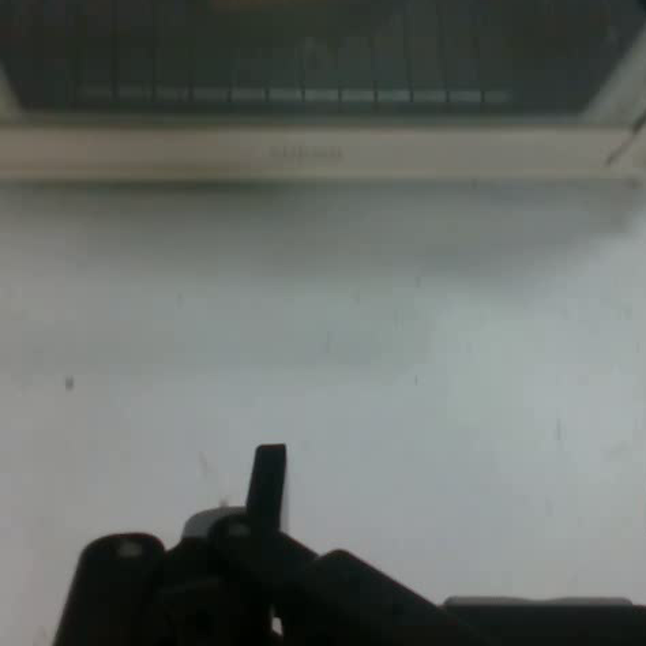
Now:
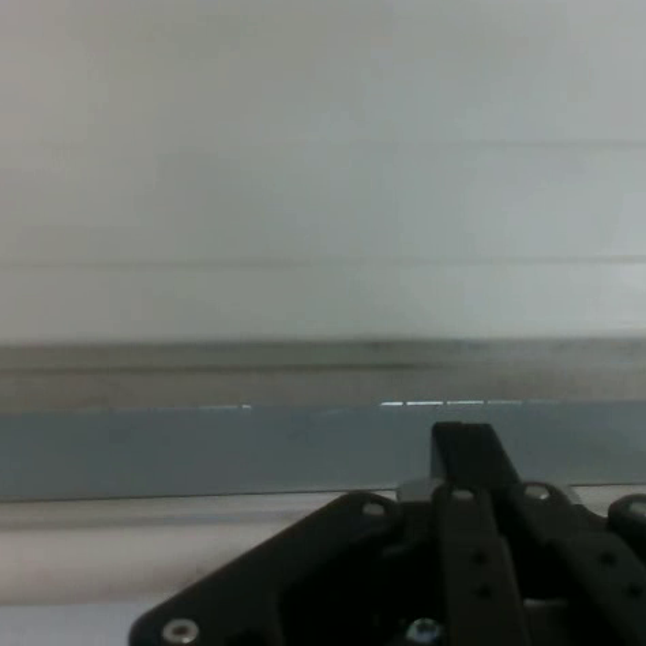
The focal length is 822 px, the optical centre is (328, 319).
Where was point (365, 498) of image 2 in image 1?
on the gripper
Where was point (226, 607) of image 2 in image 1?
on the gripper
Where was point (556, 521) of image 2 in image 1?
on the gripper
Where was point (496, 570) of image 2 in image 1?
on the gripper
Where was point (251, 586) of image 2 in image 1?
on the gripper
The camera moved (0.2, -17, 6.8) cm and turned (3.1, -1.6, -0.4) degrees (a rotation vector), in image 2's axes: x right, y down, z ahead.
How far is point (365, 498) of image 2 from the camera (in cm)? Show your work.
Match in image 1: it moves with the camera, so can't triangulate
Depth ~ 13.5 cm
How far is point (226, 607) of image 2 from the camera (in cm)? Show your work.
Match in image 1: it moves with the camera, so can't triangulate
Depth ~ 10.6 cm
